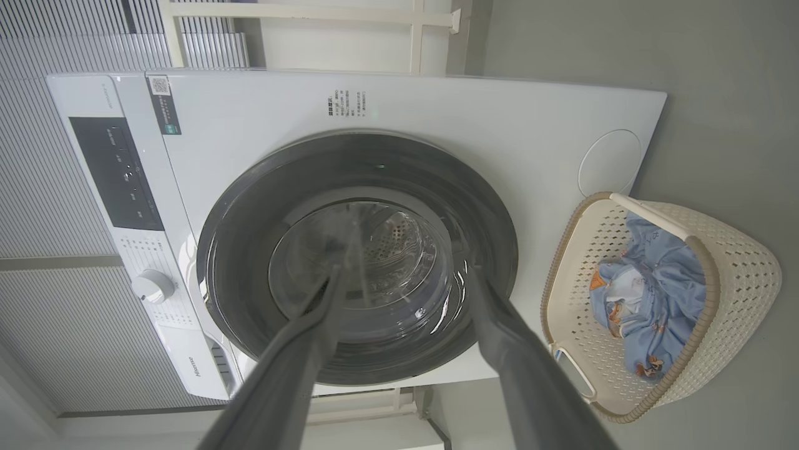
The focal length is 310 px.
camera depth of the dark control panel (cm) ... 37.9
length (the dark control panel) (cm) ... 14.7
